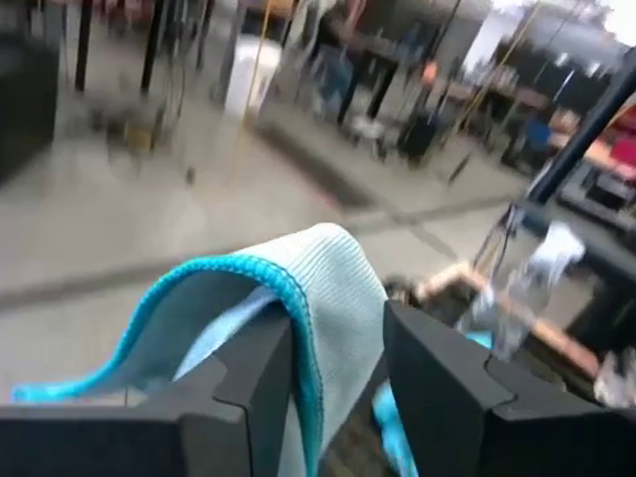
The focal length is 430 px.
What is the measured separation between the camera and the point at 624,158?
12.657 ft

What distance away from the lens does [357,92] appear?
4.728 m

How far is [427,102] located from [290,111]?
163.1 centimetres

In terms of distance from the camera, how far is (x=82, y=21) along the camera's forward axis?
2692 millimetres

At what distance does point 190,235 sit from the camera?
221.4 cm

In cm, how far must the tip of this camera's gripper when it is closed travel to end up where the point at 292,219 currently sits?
267.8

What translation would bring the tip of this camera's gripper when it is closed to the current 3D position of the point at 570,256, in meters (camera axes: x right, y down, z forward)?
(0.318, 0.003, 0.451)

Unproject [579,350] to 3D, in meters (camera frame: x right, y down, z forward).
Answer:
(0.504, 0.216, 0.840)

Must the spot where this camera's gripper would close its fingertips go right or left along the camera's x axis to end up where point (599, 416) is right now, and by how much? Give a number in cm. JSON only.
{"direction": "right", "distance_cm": 2.1}

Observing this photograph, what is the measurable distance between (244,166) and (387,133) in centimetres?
213.7

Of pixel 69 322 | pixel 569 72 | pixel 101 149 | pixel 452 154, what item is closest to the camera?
pixel 69 322

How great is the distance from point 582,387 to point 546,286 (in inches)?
10.75

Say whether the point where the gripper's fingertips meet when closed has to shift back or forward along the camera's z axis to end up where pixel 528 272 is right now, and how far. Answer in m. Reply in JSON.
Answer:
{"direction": "forward", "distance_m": 0.489}

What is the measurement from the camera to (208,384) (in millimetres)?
62

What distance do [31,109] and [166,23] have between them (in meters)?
1.471

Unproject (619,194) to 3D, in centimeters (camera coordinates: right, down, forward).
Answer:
(91.2, -13.4, 132.8)

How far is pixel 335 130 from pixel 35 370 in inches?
151.58

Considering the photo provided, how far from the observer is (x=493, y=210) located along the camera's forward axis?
14.558 ft

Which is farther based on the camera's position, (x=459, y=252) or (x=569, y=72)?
(x=569, y=72)

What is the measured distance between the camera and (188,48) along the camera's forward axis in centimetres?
418.4

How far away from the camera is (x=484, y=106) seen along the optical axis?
5302mm

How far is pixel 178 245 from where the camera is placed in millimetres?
2111

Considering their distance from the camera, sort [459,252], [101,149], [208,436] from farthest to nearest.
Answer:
[459,252]
[101,149]
[208,436]

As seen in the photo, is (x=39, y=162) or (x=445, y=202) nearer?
(x=39, y=162)

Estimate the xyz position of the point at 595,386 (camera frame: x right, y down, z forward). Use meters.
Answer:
(0.474, 0.253, 0.745)

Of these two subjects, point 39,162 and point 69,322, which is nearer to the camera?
point 69,322

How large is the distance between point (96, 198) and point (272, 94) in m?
3.152
